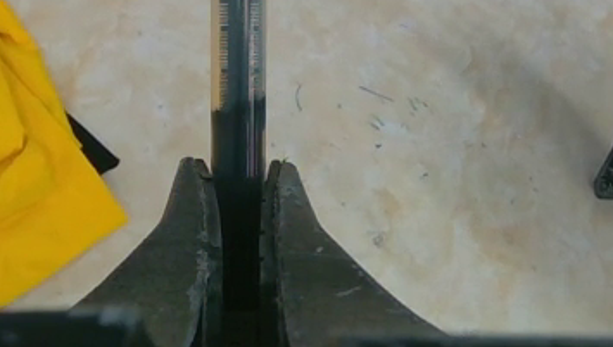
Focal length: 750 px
1. Please report the distance between the lens and the spot at pixel 66,107. (in millimetres)
The camera is 420 millimetres from the spot at pixel 66,107.
2. Please report the distance between the lens and the spot at pixel 296,304. (in millimetres)
The camera is 82 millimetres from the spot at pixel 296,304.
3. Please report the distance between the lens and the spot at pixel 11,9. (in millimetres)
The camera is 436 millimetres from the spot at pixel 11,9.
